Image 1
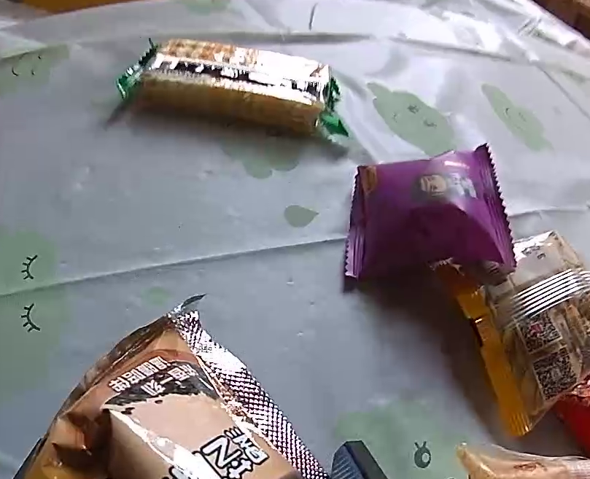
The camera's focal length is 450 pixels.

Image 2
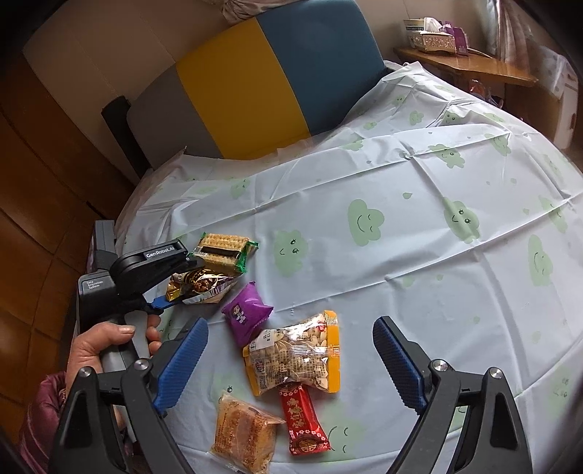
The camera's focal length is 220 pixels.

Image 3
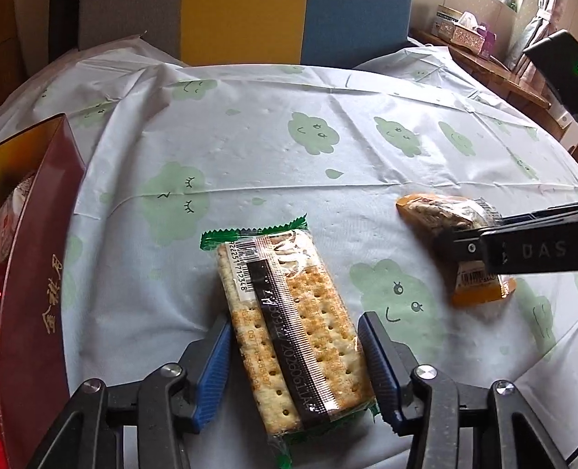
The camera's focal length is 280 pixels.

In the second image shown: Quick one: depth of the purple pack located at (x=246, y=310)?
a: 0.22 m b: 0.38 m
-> a
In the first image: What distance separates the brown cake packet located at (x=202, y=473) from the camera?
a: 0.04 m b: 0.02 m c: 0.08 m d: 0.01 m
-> c
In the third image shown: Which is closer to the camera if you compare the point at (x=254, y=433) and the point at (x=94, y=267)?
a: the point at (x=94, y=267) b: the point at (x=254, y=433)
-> b
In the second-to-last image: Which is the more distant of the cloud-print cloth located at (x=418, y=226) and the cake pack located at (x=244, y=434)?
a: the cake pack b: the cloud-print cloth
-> b
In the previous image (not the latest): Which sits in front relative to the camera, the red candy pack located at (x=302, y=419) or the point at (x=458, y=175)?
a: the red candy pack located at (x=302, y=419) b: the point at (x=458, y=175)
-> a
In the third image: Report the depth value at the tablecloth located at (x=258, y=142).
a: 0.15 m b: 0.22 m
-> b
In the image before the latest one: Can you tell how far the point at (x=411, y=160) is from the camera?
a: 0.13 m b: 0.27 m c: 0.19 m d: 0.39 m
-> b
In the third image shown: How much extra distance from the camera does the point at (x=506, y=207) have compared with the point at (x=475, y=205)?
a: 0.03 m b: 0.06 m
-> b
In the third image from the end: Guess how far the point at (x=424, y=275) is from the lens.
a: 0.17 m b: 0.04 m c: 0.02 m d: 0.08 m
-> a
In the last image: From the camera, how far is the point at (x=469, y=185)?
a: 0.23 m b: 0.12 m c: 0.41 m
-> a
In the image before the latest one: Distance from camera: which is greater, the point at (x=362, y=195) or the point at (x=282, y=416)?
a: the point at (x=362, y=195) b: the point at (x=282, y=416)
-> a
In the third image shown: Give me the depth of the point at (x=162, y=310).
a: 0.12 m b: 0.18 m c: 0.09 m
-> a
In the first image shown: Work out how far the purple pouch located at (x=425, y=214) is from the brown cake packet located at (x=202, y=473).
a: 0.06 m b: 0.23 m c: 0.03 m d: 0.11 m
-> d
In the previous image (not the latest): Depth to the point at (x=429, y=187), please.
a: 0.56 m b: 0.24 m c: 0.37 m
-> b
